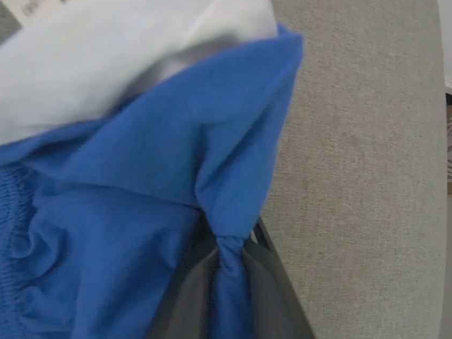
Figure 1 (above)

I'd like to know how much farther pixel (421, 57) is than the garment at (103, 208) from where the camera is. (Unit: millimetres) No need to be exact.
158

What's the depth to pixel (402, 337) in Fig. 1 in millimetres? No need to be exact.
212

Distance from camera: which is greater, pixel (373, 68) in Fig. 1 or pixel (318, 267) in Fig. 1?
pixel (373, 68) in Fig. 1

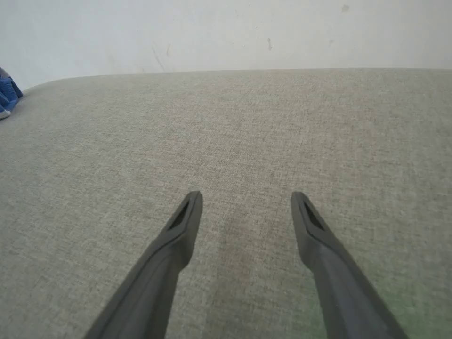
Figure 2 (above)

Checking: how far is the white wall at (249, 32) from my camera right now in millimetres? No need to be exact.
414

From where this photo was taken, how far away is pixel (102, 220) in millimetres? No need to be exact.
138

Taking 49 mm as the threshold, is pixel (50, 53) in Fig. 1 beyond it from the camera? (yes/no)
yes

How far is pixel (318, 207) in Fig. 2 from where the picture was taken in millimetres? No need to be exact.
113

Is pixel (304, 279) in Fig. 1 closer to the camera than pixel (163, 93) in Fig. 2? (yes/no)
yes

